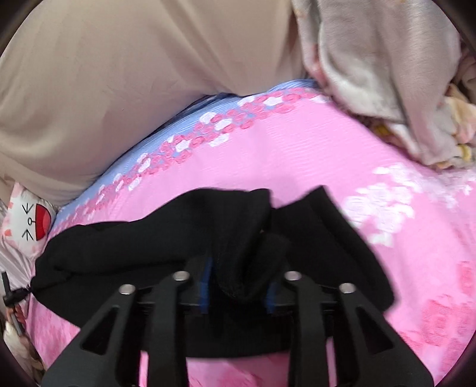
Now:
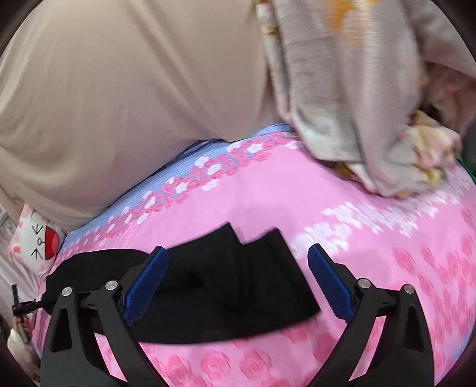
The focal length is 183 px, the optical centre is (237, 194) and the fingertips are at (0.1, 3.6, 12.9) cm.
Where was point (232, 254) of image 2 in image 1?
[259, 220]
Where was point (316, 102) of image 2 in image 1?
[352, 51]
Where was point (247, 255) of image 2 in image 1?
[280, 221]
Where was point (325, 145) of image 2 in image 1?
[365, 97]
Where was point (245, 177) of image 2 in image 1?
[264, 130]
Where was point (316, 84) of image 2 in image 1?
[354, 31]
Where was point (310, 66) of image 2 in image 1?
[348, 11]
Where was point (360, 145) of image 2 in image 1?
[402, 104]
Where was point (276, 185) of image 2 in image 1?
[307, 139]
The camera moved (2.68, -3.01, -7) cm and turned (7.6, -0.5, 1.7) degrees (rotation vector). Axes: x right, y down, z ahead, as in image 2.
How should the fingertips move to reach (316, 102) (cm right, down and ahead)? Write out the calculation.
In image 1: (352, 51)
Lens distortion: too large to triangulate
Depth: about 24.3 cm
Right of the camera: about 12.4 cm
Down from the camera: about -14.5 cm
Offset = (right, down, depth) - fingertips = (12.4, -14.5, 24.3) - (0.1, 3.6, 12.9) = (12.3, -18.1, 11.4) cm
Between the fingers? no
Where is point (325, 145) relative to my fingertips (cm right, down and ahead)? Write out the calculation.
In image 1: (365, 97)
Lens distortion: too large to triangulate
Depth: about 25.6 cm
Right of the camera: about 13.9 cm
Down from the camera: about -7.7 cm
Offset = (right, down, depth) - fingertips = (13.9, -7.7, 25.6) - (0.1, 3.6, 12.9) = (13.8, -11.3, 12.7) cm
Between the fingers? no
